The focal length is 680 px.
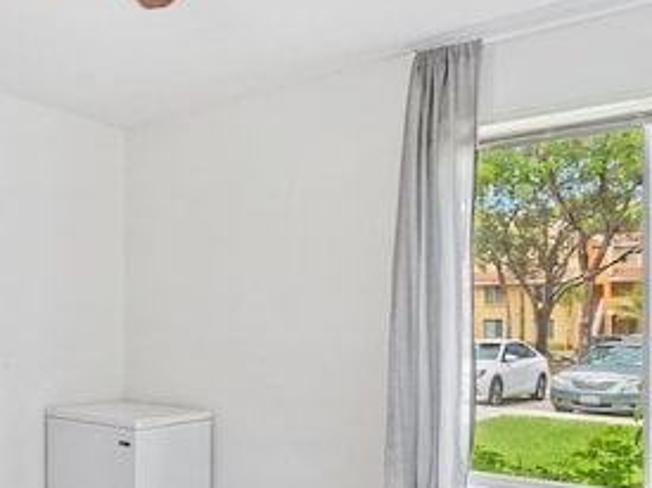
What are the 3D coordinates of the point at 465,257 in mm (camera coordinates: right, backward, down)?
(541, -2808, 66)

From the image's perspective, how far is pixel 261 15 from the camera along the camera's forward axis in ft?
9.00

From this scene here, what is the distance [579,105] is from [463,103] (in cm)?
43

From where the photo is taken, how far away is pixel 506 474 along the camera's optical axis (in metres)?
2.89

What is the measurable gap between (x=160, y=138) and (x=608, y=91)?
236 centimetres

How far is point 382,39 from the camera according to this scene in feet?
9.89

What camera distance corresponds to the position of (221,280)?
11.9ft

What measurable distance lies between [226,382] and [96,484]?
849mm

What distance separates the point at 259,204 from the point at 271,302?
51 cm

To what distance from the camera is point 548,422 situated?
2876 mm

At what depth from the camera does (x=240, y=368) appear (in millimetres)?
3517

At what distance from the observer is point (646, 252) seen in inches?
109

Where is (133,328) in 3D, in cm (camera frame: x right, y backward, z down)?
(-117, -399, 52)

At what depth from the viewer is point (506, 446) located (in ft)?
9.64

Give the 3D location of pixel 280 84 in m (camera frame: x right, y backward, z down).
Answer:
(-0.24, -3.51, -0.78)

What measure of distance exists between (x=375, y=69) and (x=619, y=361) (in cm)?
162

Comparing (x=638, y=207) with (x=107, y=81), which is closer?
(x=638, y=207)

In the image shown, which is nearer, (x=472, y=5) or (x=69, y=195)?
(x=472, y=5)

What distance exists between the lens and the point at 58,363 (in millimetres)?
3597

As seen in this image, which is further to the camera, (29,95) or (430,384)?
(29,95)

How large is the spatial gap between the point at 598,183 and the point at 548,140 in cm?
26
